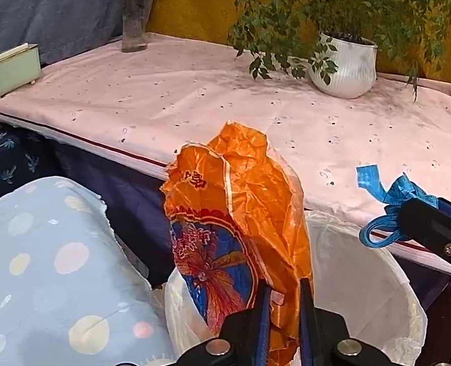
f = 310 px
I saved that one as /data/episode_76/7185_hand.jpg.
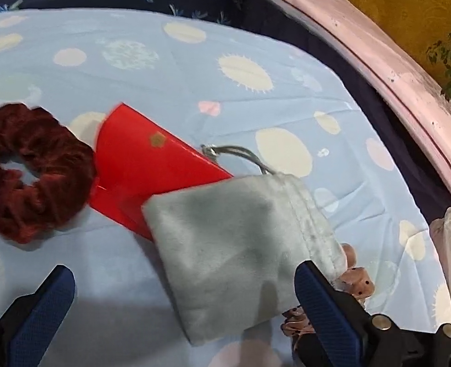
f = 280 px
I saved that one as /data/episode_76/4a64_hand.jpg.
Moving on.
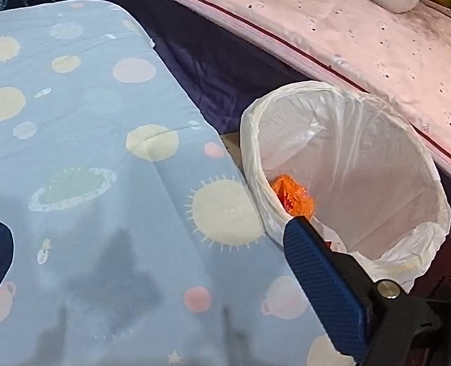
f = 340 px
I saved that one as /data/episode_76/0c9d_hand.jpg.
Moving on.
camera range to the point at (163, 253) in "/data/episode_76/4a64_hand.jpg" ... 12.2 cm.
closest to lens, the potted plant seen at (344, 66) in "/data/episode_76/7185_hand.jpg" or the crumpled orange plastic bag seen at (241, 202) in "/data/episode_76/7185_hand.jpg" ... The crumpled orange plastic bag.
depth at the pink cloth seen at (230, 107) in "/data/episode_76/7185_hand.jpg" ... 57.8 cm.
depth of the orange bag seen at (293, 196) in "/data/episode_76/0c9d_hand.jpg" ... 47.1 cm.
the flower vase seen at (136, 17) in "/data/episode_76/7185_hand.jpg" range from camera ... 96.7 cm.
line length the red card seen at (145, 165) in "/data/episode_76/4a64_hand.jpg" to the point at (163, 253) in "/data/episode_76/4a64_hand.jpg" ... 4.2 cm.
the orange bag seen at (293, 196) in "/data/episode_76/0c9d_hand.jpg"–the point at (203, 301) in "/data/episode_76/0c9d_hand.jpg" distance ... 27.4 cm.
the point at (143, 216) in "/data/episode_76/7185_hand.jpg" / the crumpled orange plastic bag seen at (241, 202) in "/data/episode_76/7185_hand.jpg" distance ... 70.6 cm.
